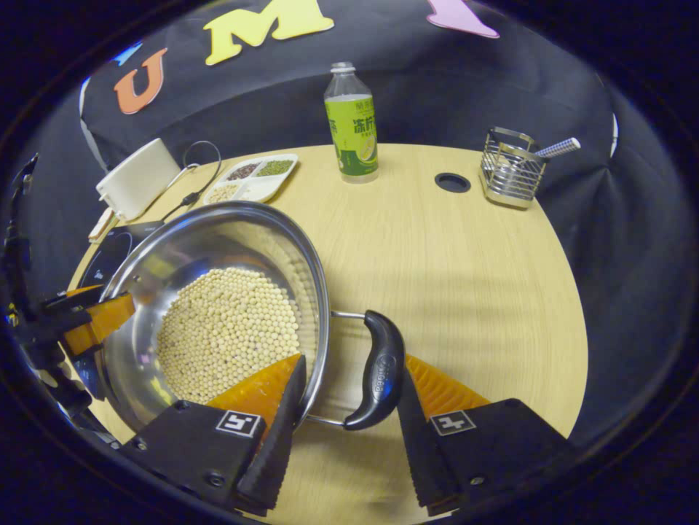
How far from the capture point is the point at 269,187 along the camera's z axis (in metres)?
0.342

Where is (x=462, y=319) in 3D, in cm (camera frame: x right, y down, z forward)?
(10.3, 5.8, 18.7)

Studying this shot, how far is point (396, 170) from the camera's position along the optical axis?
0.350m

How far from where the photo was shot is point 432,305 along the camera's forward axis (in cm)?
20.1

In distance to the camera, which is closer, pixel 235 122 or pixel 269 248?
pixel 269 248

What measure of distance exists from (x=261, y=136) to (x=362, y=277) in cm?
56.3

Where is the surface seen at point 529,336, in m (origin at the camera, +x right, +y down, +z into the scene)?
(0.172, 0.078, 0.162)

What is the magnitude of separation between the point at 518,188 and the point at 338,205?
25.1 centimetres

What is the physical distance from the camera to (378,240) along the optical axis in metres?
0.259

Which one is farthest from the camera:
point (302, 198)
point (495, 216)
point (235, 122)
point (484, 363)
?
point (235, 122)

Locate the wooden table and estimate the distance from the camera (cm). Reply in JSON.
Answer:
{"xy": [459, 291], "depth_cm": 20.5}

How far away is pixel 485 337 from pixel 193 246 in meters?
0.314

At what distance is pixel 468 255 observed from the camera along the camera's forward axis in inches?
9.04

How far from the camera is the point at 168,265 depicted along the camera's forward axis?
0.689ft

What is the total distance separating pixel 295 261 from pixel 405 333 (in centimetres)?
11.5

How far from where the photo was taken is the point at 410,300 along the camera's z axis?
0.680 ft

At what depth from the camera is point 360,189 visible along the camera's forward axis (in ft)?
1.065

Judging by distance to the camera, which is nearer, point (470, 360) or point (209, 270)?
point (470, 360)
